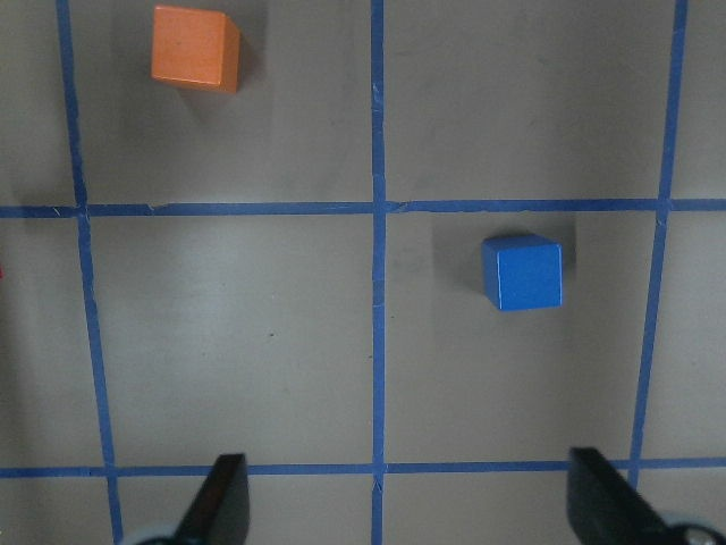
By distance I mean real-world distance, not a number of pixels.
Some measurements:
(1) what is distance between point (194, 434) and point (78, 523)
Solution: 14.8 cm
(2) So how far away from us is point (41, 430) in this picture?
Solution: 47.4 cm
(3) Estimate the camera's range to point (695, 397).
Solution: 47.4 cm
(4) Has point (652, 483) got more than 110 cm of space between it and the camera? Write 1 for yes and 0 for no.
Solution: 0
(5) Point (194, 434) is how far from the camera?
Solution: 47.6 cm
(6) Kindly provide the distance between point (614, 525) and point (652, 483).
Solution: 45.1 cm
(7) For this image, is point (556, 328) less than 35 cm away from the camera? Write 1 for yes and 0 for no.
Solution: 0
(8) From where the camera is, is point (614, 525) the more distant one compared to point (78, 523)? Write 1 for yes and 0 for no.
Solution: 0
